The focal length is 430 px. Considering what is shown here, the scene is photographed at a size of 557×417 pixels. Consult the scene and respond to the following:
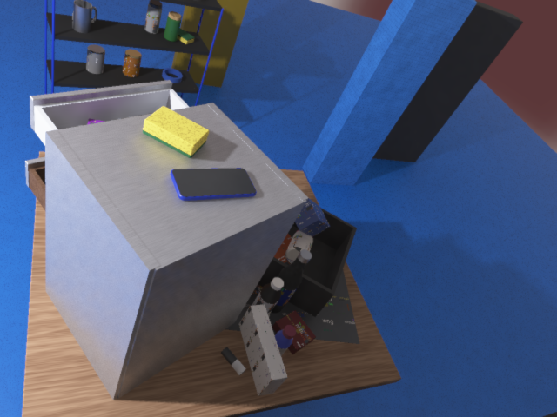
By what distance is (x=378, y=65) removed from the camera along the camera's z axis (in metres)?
2.184

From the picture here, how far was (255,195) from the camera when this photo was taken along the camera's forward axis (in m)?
0.753

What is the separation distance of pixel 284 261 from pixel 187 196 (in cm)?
64.7

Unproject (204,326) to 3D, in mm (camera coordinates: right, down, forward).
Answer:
(-163, 258, 931)

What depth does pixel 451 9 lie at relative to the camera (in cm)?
205.6

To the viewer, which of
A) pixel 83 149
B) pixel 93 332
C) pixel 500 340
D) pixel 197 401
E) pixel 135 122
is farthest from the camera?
pixel 500 340

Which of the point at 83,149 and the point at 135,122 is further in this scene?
the point at 135,122

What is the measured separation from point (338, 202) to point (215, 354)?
181.3 cm

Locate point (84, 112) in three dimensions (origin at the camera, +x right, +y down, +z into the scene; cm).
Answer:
(-37.5, -18.6, 82.5)

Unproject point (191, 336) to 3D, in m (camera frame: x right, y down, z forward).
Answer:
(-0.189, 0.277, 0.920)

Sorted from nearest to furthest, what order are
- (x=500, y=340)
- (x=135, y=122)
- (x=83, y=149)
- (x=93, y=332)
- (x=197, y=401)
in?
(x=83, y=149) < (x=135, y=122) < (x=93, y=332) < (x=197, y=401) < (x=500, y=340)

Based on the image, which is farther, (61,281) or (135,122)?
(61,281)

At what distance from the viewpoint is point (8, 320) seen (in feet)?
5.020

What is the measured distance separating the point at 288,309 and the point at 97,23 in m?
1.505

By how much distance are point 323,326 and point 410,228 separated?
179.1 cm

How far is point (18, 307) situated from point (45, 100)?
1.127 m

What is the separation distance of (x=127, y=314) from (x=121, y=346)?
102 millimetres

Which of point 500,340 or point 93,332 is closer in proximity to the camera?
point 93,332

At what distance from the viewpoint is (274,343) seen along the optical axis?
997mm

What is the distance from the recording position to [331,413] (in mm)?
1736

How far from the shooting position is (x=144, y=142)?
2.435 ft

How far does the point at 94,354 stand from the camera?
0.869 meters

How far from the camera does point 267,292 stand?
1.063 metres
